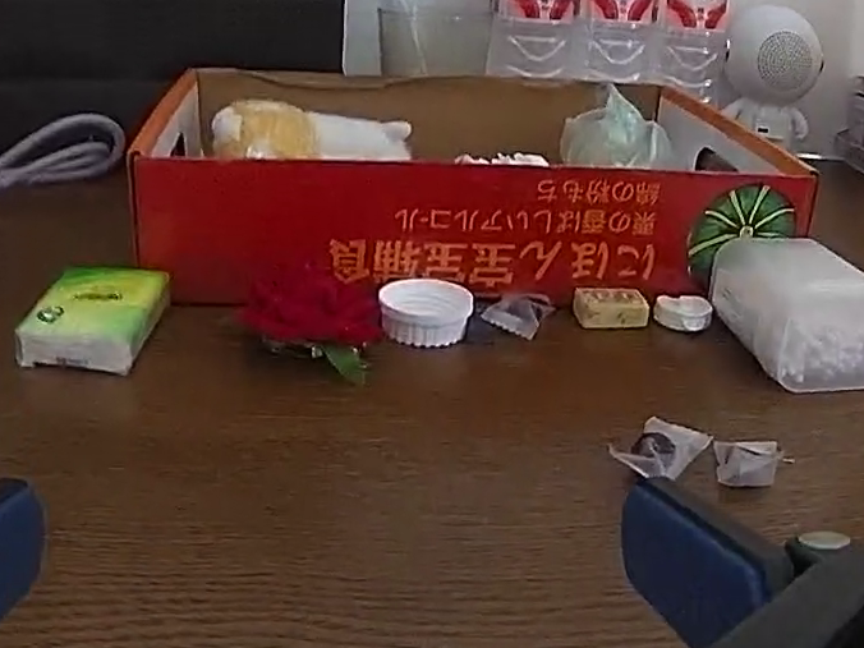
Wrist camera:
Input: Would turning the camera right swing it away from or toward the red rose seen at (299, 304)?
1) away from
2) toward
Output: 1
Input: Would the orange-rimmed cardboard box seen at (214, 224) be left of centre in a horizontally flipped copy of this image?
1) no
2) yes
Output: 1
